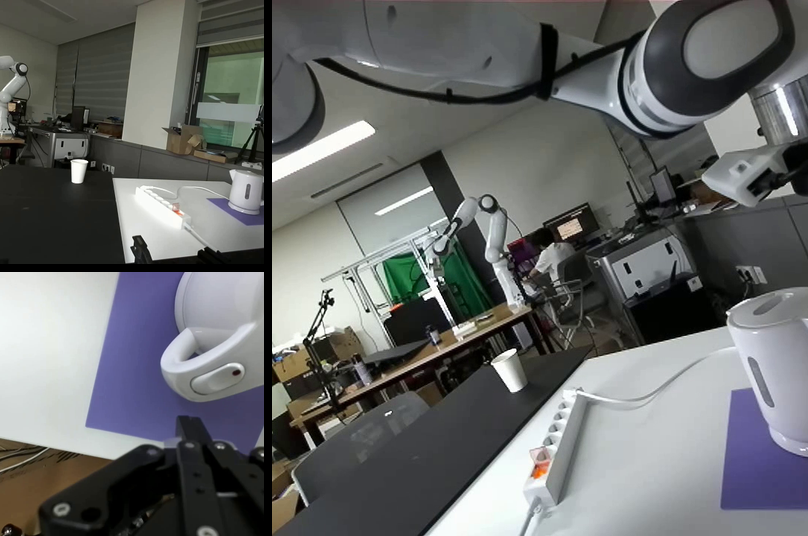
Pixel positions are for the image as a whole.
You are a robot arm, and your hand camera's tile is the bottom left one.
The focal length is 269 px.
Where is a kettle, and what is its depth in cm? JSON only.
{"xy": [235, 297], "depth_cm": 19.1}
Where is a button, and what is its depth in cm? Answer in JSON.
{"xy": [217, 379], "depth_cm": 18.7}
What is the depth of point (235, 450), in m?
0.127
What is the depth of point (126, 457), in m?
0.116
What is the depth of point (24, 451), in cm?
113.3
